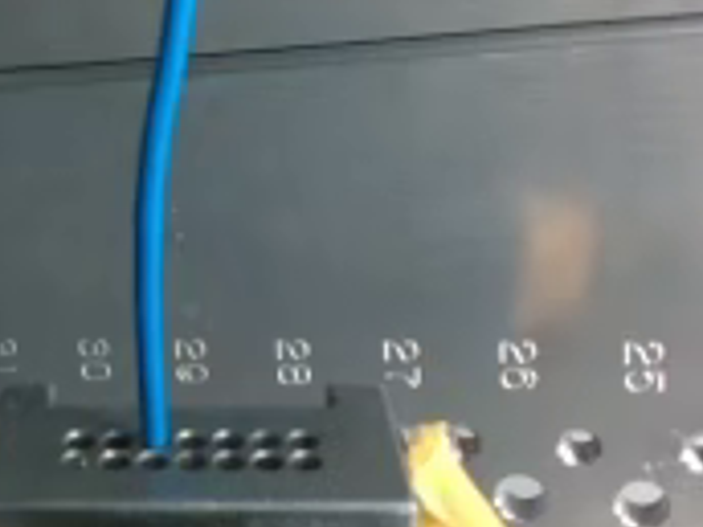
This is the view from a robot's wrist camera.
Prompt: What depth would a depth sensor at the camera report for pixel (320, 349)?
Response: Approx. 8.9 inches.

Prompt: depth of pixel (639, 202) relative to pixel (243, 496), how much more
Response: Approx. 3.7 inches.

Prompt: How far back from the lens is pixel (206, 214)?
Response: Approx. 8.8 inches.

